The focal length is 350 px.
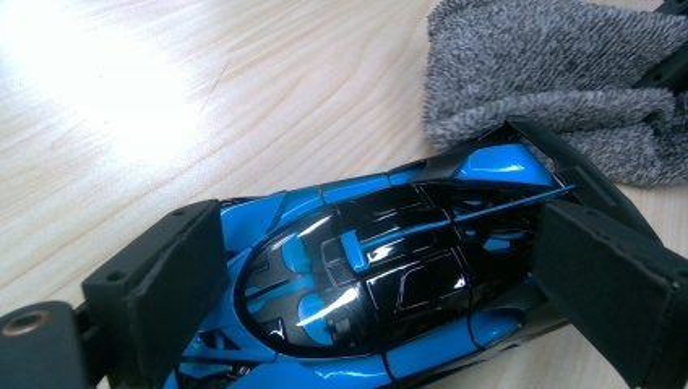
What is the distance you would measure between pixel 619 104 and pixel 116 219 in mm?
212

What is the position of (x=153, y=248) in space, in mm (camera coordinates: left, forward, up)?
(35, 65, -10)

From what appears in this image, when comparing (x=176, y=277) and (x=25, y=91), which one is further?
(x=25, y=91)

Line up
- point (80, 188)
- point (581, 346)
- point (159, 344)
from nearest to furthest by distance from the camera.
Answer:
point (159, 344)
point (581, 346)
point (80, 188)

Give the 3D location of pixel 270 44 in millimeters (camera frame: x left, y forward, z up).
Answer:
(43, 208, 89)

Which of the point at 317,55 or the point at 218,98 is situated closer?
the point at 218,98

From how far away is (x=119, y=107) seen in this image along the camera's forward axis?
0.17m

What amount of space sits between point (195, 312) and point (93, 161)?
11.2 cm

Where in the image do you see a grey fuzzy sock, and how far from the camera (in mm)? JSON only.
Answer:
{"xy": [560, 89], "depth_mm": 154}

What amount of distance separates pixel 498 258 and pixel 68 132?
182mm

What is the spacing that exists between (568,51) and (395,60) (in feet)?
0.29

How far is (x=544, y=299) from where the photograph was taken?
0.09 m

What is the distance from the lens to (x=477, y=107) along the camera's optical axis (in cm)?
14.7

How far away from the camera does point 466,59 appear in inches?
6.11

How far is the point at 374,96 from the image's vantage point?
185 mm

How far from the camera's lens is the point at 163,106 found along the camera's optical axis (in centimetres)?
17.1

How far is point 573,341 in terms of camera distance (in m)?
0.12

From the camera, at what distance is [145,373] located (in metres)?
0.06
